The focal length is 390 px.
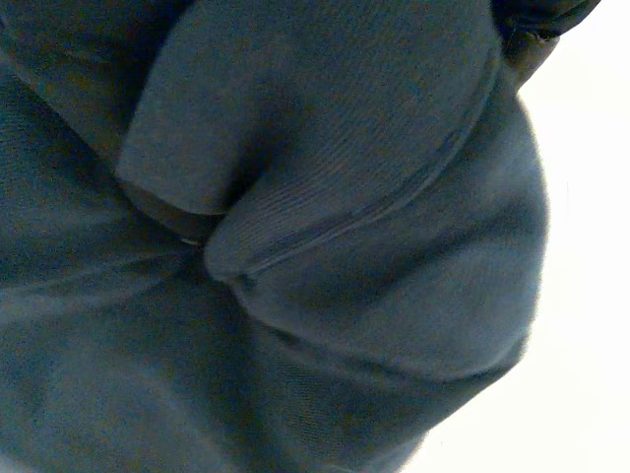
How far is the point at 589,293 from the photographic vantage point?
0.43 m

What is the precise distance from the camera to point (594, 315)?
42.3cm

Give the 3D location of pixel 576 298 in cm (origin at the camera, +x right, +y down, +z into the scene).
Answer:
(29.7, 7.3, 43.1)

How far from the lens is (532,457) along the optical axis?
411 millimetres

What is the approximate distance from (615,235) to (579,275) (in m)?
0.06

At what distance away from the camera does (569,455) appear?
0.40m

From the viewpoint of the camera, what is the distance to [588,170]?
0.46 metres

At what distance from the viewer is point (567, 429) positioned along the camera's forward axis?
408mm

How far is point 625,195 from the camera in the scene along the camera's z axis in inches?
17.31

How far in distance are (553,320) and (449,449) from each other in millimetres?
187

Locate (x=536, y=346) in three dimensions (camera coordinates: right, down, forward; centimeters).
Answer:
(25.3, 12.7, 43.1)

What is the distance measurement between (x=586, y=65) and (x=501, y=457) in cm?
47.7

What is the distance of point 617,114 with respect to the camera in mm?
459

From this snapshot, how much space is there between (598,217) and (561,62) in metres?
0.20
